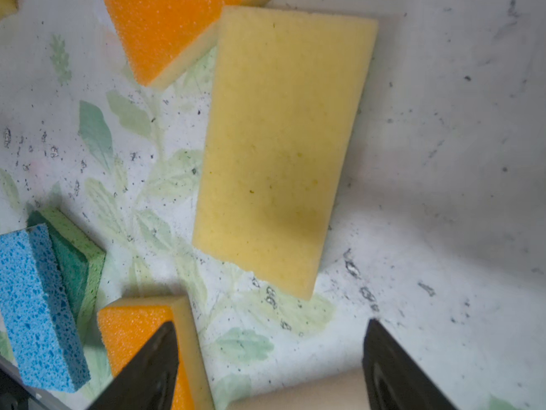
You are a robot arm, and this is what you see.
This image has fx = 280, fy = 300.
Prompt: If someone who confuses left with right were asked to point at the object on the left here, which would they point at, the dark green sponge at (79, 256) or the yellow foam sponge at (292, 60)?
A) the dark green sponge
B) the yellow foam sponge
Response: B

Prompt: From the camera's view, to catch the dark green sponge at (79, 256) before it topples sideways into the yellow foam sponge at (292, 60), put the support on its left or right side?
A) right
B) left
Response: A

